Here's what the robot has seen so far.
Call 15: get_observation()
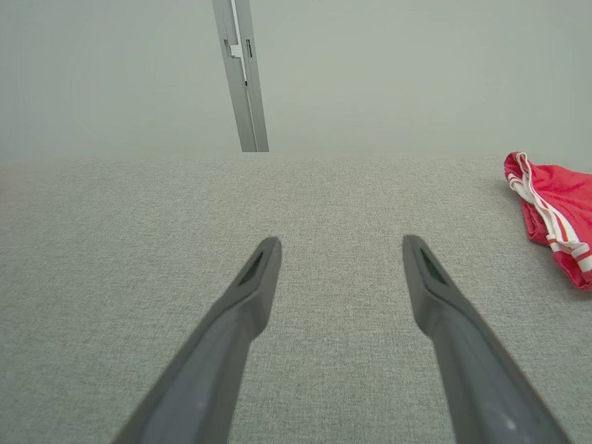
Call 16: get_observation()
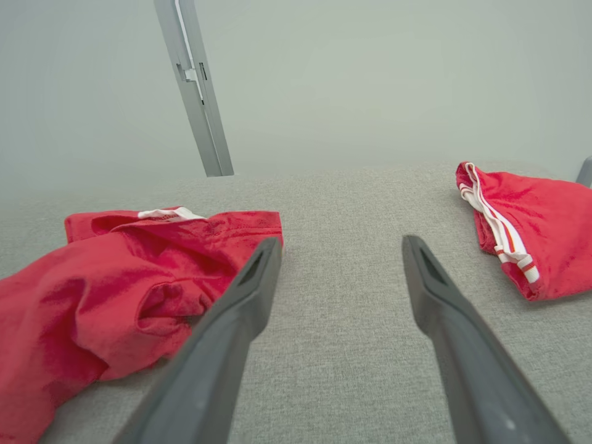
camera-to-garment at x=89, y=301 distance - 180 millimetres.
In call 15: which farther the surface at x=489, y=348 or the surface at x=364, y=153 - The surface at x=364, y=153.
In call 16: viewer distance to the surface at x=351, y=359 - 198 millimetres.
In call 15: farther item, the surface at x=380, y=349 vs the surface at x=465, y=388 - The surface at x=380, y=349.
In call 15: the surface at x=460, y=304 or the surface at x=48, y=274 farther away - The surface at x=48, y=274.
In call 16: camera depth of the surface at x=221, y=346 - 70 millimetres.
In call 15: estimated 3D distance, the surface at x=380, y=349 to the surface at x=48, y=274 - 278 millimetres.
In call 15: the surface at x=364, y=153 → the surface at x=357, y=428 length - 691 millimetres.
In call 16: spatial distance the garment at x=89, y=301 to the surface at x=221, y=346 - 148 millimetres.
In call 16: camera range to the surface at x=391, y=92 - 676 millimetres.
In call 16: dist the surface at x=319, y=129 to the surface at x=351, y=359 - 621 millimetres.
